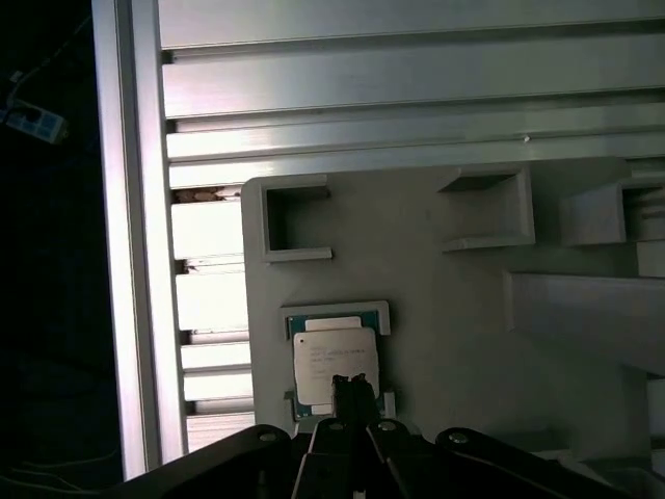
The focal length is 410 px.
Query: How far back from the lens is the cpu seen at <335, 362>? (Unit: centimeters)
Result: roughly 21.0 centimeters
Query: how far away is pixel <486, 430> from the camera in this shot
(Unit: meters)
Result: roughly 0.226 meters
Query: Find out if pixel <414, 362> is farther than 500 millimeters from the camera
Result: nope
